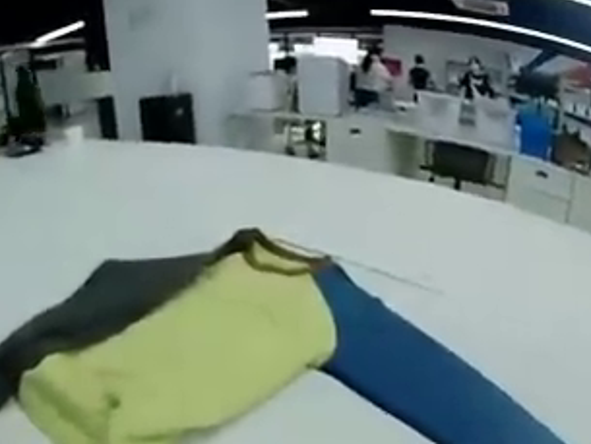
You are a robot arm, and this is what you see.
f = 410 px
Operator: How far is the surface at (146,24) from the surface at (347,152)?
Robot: approx. 6.4 ft
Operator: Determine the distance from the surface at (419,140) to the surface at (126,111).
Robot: approx. 8.1 ft
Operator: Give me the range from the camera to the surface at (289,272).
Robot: approx. 1.8 ft
